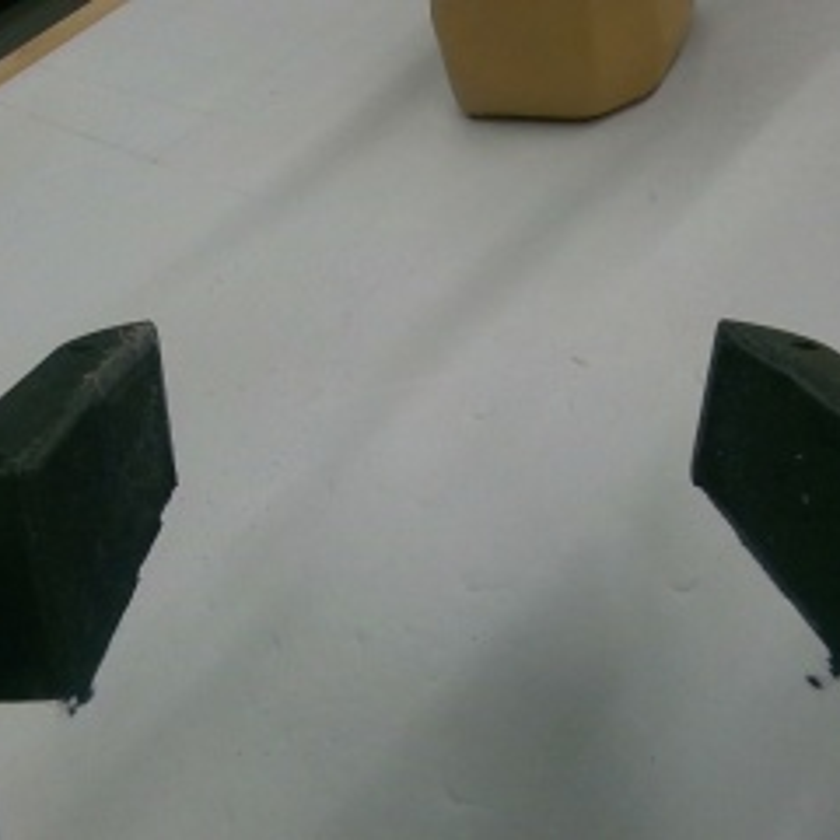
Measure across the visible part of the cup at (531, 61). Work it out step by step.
Actual size ≈ 6.4 cm
Opposite edges: (446, 61), (673, 61)
Size in the image = 673 - 446 = 227 px
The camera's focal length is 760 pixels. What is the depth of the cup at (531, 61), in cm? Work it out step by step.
Distance from the camera = focal length * actual size / size in the image = 760 * 6.4 / 227 = 21.4 cm
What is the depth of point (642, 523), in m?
0.140
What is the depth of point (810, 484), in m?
0.086
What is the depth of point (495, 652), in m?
0.132
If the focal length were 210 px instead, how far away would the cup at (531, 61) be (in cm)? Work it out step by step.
Distance from the camera = focal length * actual size / size in the image = 210 * 6.4 / 227 = 5.9 cm
